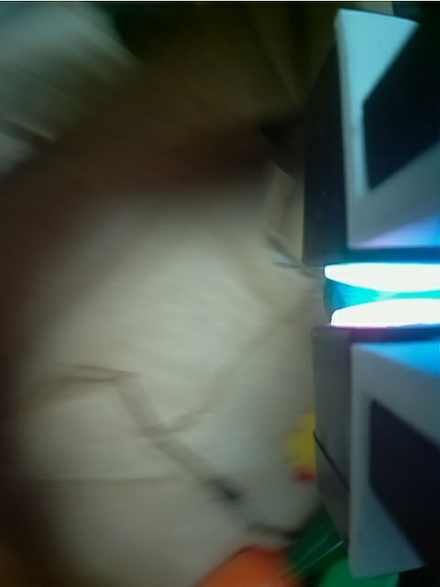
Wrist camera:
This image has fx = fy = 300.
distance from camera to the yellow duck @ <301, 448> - 0.12 m.
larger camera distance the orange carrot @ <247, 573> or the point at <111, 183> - The point at <111, 183>.
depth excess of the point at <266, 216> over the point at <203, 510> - 0.03 m.
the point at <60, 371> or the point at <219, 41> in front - The point at <219, 41>.
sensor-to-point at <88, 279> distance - 0.15 m.
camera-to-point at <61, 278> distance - 0.14 m.
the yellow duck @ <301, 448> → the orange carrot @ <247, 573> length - 0.05 m.
